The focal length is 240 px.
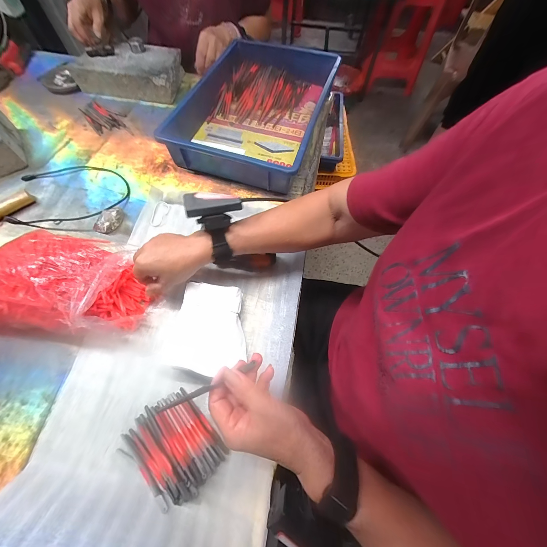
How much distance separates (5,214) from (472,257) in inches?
28.07

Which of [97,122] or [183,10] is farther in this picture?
[183,10]

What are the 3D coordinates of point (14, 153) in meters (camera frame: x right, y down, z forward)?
(-0.526, -0.243, 0.489)

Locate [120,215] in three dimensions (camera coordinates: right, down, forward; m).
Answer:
(-0.296, -0.112, 0.467)

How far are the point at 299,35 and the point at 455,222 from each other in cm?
281.1

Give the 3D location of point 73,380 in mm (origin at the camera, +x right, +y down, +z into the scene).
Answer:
(-284, 152, 342)

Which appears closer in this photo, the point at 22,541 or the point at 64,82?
the point at 22,541

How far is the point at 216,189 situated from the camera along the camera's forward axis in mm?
502

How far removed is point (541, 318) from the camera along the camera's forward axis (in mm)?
143

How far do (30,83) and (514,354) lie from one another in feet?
3.73

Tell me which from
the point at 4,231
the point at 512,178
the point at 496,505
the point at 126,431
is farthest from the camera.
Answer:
the point at 4,231

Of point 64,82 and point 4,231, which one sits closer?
point 4,231

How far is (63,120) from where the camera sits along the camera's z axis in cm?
59.2

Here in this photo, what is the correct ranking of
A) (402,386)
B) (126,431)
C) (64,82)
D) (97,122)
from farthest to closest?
1. (64,82)
2. (97,122)
3. (126,431)
4. (402,386)

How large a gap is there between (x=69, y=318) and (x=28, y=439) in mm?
166

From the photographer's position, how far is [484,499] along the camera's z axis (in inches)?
5.93

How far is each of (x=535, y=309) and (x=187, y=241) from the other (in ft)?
1.08

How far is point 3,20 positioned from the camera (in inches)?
34.60

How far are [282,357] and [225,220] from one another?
20.7 centimetres

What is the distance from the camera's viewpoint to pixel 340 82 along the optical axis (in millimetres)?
1465

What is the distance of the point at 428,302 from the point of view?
0.21 meters

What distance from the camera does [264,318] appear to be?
380 millimetres

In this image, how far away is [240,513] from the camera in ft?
0.92
